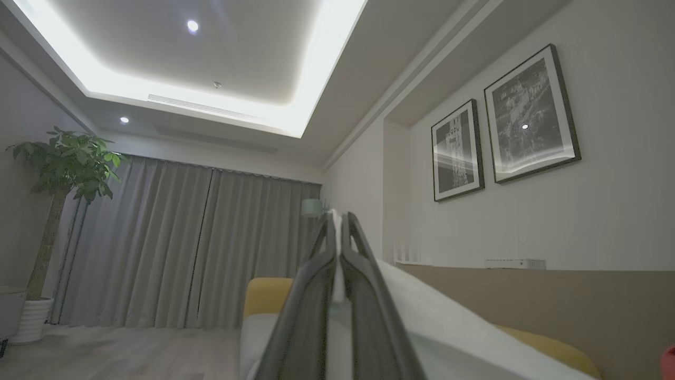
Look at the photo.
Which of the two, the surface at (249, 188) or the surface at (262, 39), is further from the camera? The surface at (249, 188).
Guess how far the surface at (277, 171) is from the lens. 12.5 ft.
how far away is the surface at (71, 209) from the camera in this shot 9.1 ft.
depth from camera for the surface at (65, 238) 8.8 ft.
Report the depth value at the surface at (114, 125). 10.1 ft.
